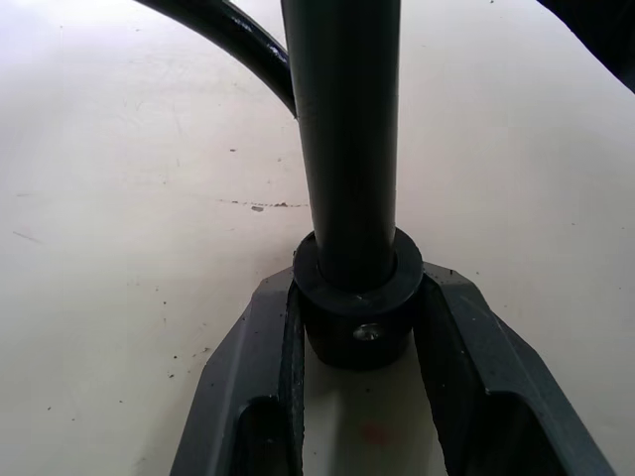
(1) How far does the spot at pixel (192,259) lie from the point of view of this shot? Give it in mm.
Solution: About 121 mm from the camera.
(2) Tell me how far into the scene the spot at pixel (426,398) sits, measured from the camera. Give it in mm.
Solution: 90 mm or so.
(3) Give me the depth of the spot at pixel (359,428). Give it in mm.
Solution: Around 87 mm.
(4) From this vantage point, how far off is the spot at pixel (349,442)? Give it in mm.
Solution: 86 mm or so.
(5) How far back from the lens is the spot at pixel (172,58)? Give it in mm.
Solution: It's about 201 mm away.
